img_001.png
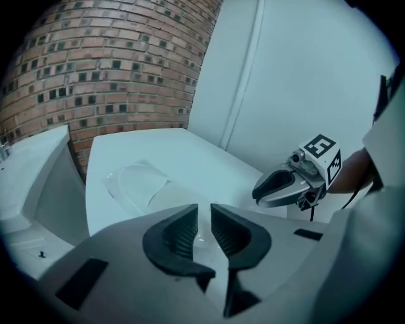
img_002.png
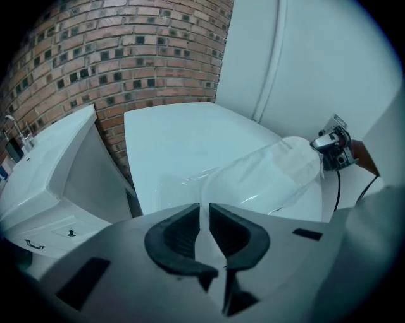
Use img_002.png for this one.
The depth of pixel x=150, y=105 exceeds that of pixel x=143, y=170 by 32.7 cm.
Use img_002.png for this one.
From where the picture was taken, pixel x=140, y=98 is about 43.0 cm away.
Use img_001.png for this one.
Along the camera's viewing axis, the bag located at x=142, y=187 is 21.4 cm out.
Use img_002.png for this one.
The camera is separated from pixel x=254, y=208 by 14.0 cm.
